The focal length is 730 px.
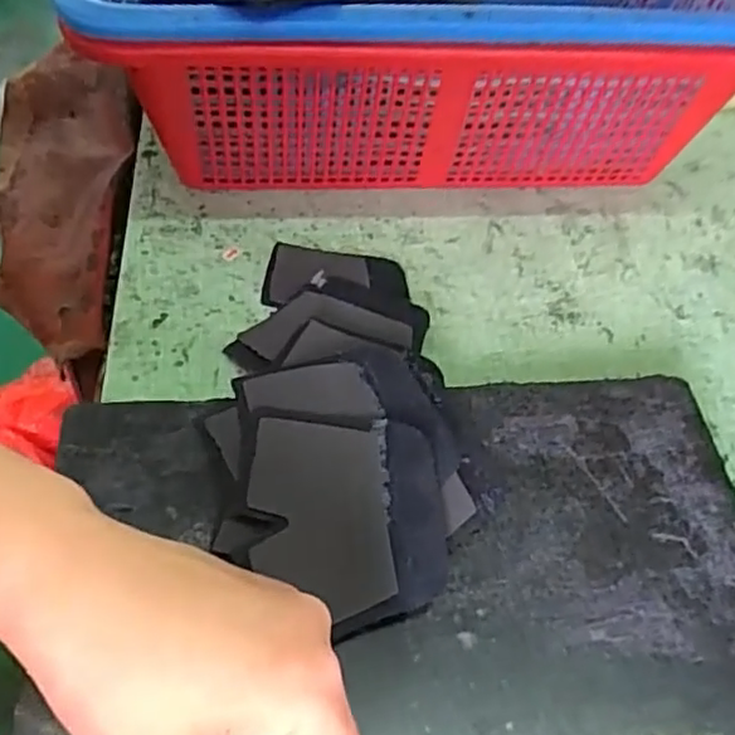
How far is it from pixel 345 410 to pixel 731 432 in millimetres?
211

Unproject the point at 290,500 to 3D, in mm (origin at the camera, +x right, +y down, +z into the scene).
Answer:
(-31, 53, 288)

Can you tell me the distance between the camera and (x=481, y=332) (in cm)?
40.5

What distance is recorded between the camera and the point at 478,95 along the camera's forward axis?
1.310 feet

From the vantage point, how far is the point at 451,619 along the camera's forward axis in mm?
283

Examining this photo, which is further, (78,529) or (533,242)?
(533,242)

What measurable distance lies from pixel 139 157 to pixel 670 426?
35.6 centimetres

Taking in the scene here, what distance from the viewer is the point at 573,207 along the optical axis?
47.9cm

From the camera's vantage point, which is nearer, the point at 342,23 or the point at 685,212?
the point at 342,23

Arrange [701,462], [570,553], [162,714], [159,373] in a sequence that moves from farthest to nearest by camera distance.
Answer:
[159,373] > [701,462] > [570,553] > [162,714]

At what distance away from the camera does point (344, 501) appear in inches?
11.37

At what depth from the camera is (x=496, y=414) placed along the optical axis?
34.3 centimetres

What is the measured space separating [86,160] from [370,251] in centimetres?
20.7

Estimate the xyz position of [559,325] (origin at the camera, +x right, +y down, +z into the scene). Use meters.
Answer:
(0.109, -0.024, 0.415)

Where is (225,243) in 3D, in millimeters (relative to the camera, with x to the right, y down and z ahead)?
(-84, -74, 432)

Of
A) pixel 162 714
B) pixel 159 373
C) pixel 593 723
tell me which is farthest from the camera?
pixel 159 373

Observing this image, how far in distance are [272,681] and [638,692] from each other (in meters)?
0.150

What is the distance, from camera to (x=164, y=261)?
0.418 m

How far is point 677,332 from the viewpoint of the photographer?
0.421 meters

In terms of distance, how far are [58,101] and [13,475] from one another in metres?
0.432

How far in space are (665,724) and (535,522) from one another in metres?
0.087

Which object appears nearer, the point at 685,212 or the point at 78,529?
the point at 78,529

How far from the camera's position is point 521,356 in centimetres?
39.7
